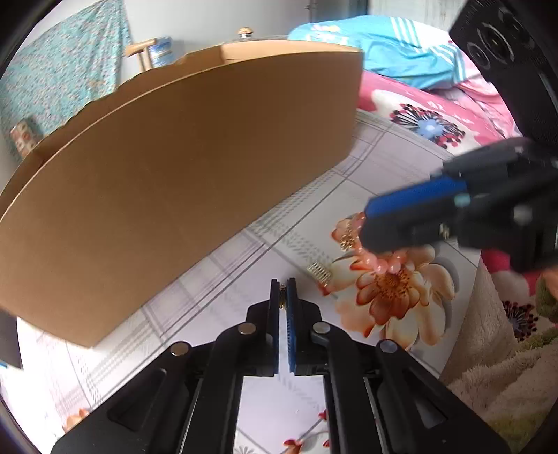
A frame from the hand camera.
Q: what depth is the spot at pixel (293, 301) at
Use centimeters. Use a full sentence.
A: In this image, the depth of the spot at pixel (293, 301) is roughly 9.7 cm.
Q: depth from camera for the spot at pixel (177, 253)
Use centimeters. Use a full sentence.
A: The depth at the spot at pixel (177, 253) is 12.1 cm.
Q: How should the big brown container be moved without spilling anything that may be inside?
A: Keep it upright and level, supporting it from below or holding it by opposite sides.
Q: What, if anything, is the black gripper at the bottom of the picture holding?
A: Possibly a tiny pale item at its fingertips, but it's hard to tell.
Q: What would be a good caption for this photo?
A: A black gripper reaches down toward a white floral-patterned surface beside a large brown box.
Q: What is the depth value of the tablecloth at (209, 279) in centimeters? Use a full sentence.
A: The tablecloth at (209, 279) is at a depth of 13.7 cm.
